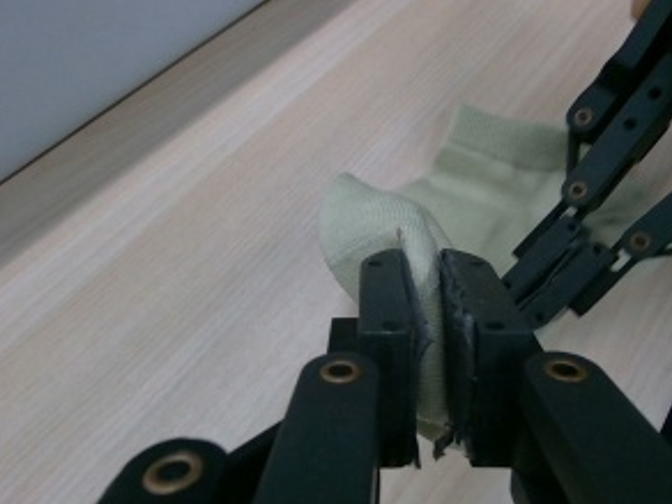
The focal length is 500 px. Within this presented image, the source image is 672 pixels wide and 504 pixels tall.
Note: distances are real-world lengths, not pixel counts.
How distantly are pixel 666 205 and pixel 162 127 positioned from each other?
19.1cm

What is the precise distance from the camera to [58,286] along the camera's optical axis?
0.609ft

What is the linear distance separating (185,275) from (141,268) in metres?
0.016

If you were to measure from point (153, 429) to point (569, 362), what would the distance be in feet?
0.453

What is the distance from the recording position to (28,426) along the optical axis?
6.43 inches

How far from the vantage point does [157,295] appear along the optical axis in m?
0.184

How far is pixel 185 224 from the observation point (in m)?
0.197

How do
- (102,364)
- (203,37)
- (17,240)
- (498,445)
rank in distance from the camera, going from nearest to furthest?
(498,445) < (102,364) < (17,240) < (203,37)

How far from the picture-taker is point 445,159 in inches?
8.33

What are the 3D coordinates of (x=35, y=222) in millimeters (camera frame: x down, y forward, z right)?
(-11, 198, -112)

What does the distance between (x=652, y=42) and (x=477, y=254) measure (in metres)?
0.090

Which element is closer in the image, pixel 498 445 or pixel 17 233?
pixel 498 445

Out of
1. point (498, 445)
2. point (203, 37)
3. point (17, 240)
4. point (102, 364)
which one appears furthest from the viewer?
point (203, 37)

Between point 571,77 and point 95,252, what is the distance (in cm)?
22.5

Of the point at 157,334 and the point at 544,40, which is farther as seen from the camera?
the point at 544,40

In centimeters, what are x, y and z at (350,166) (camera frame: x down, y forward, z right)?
(-3.6, 21.0, 0.7)

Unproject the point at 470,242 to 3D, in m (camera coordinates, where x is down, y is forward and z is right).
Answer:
(-0.004, 0.193, 0.053)

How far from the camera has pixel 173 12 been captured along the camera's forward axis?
0.209 meters

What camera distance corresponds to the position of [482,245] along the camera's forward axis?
0.631ft

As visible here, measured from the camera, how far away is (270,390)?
0.549ft

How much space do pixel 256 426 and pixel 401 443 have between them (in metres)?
0.100

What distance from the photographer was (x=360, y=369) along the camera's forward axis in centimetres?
6.4

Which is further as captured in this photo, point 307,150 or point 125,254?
point 307,150
